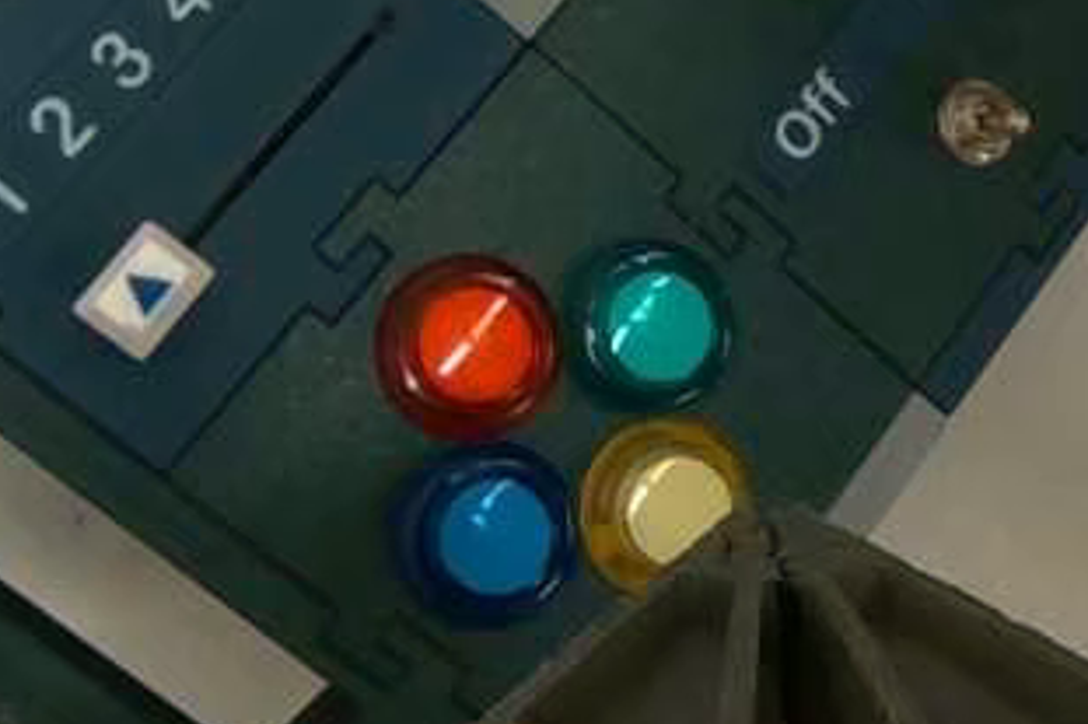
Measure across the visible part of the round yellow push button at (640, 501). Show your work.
Real size ≈ 3.2 cm
Opposite edges: (586, 551), (716, 434)
Size in pixels = √((716 − 586)² + (551 − 434)²) = 175 px
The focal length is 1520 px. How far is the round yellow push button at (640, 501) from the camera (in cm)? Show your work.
Depth = focal length × real size ÷ size in pixels = 1520 × 3.2 ÷ 175 = 27.8 cm
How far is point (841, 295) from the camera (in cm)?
29.4
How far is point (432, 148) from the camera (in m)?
0.27
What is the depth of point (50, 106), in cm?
25.1
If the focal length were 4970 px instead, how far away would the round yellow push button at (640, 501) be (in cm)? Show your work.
Depth = focal length × real size ÷ size in pixels = 4970 × 3.2 ÷ 175 = 90.9 cm
